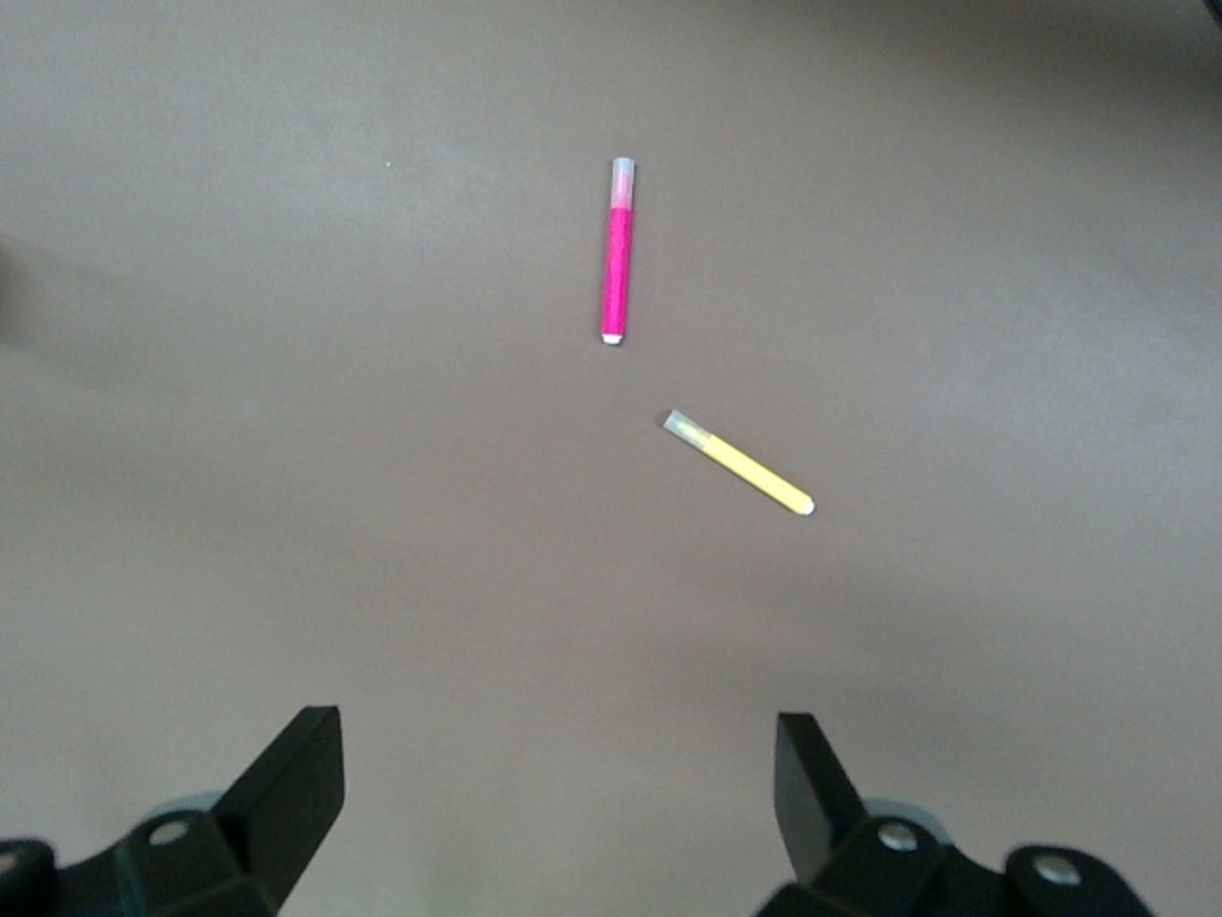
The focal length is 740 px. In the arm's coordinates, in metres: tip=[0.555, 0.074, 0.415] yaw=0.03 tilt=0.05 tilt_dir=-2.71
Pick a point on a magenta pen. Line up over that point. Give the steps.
Magenta pen: at (619, 253)
Spot straight below the gripper: (621, 464)
Gap right in the picture: about 0.001 m
Gap up in the picture: about 0.160 m
Picture right, in the arm's axes = (cos(yaw), sin(yaw)) = (cos(0.03), sin(0.03)) = (1.000, 0.030)
Picture up, in the arm's axes = (-sin(yaw), cos(yaw)) = (-0.030, 1.000)
Move = gap right * picture right + gap up * picture up = 0.001 * (1.000, 0.030) + 0.160 * (-0.030, 1.000) = (-0.004, 0.160) m
Goal = tip + move = (0.555, 0.074) + (-0.004, 0.160) = (0.551, 0.234) m
Distance to move = sqrt((-0.004)^2 + 0.160^2) = 0.160 m
Already lined up (within 0.02 m)? 0.160 >= 0.02, so no
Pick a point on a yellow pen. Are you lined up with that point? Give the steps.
Yellow pen: at (737, 465)
Spot straight below the gripper: (621, 464)
Gap right in the picture: about 0.090 m
Gap up in the picture: about 0.000 m
Picture right, in the arm's axes = (cos(yaw), sin(yaw)) = (cos(0.03), sin(0.03)) = (1.000, 0.030)
Picture up, in the arm's axes = (-sin(yaw), cos(yaw)) = (-0.030, 1.000)
Move = gap right * picture right + gap up * picture up = 0.090 * (1.000, 0.030) + 0.000 * (-0.030, 1.000) = (0.090, 0.003) m
Goal = tip + move = (0.555, 0.074) + (0.090, 0.003) = (0.645, 0.077) m
Distance to move = sqrt(0.090^2 + 0.003^2) = 0.090 m
Lined up (within 0.02 m)? 0.090 >= 0.02, so no
